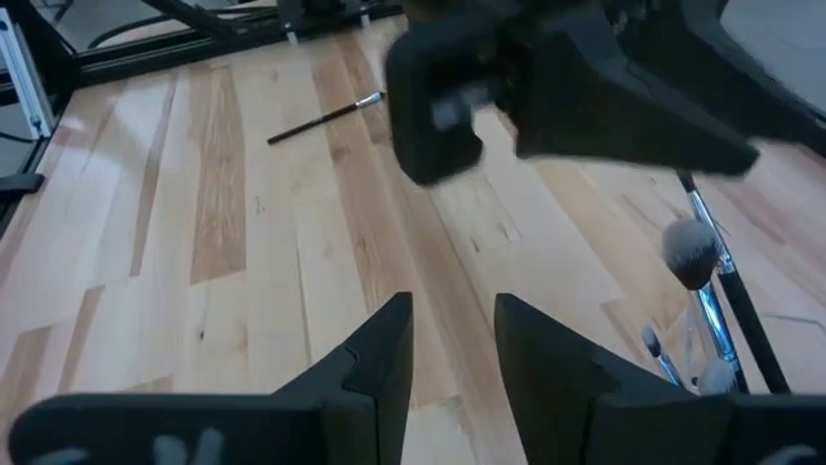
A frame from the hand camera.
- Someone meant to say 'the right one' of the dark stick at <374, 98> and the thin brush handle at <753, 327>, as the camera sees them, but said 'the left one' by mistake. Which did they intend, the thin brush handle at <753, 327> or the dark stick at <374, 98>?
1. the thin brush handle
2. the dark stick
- 1
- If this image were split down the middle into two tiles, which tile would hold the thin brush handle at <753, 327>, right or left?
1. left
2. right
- 2
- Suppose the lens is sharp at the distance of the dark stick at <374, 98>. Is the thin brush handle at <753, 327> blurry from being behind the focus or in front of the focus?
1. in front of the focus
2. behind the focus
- 1
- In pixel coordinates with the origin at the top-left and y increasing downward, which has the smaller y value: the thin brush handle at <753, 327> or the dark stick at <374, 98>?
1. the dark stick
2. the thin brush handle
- 1
